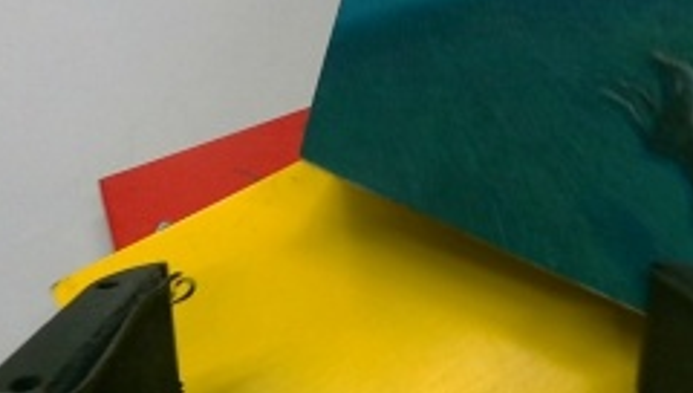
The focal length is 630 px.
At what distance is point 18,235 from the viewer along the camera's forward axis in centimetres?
17.0

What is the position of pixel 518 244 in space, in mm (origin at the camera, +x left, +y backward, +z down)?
(-27, -98, 8)

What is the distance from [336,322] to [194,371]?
0.03 metres

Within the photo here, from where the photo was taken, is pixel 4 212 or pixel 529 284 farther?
pixel 4 212

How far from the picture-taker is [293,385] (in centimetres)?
11.1

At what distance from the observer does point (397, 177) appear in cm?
11.8

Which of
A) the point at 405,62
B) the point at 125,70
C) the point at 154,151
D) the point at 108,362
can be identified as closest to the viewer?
the point at 108,362

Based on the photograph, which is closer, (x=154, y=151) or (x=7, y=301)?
(x=7, y=301)

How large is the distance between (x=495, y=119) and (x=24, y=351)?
3.24 inches

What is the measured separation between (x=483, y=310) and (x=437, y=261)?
0.01 meters

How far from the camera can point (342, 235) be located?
4.81 inches

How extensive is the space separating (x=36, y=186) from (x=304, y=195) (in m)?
0.09

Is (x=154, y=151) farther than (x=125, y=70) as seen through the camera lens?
No

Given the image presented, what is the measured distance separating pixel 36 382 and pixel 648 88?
96mm

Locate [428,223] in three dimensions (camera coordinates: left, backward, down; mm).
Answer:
(-16, -120, 5)

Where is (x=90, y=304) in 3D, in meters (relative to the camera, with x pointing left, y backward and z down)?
(0.032, -0.079, 0.014)

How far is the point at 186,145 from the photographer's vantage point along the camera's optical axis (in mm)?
187

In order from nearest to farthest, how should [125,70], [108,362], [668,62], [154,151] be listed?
[108,362] → [668,62] → [154,151] → [125,70]

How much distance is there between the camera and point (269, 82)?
0.665 ft

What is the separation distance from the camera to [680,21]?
99 mm

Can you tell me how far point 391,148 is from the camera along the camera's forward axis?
12.1 cm

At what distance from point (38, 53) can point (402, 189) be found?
0.16 metres

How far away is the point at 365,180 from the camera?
0.12m
